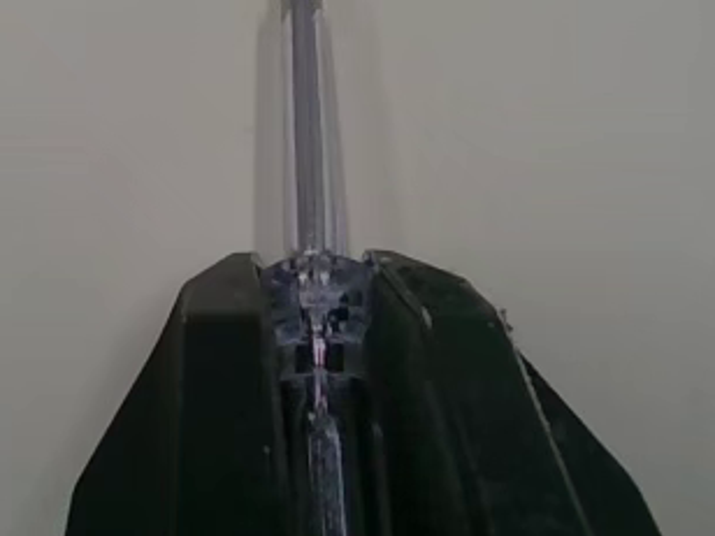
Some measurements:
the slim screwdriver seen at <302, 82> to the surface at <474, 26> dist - 23mm.
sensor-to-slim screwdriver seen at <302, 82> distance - 104mm.
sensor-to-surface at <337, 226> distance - 100mm.
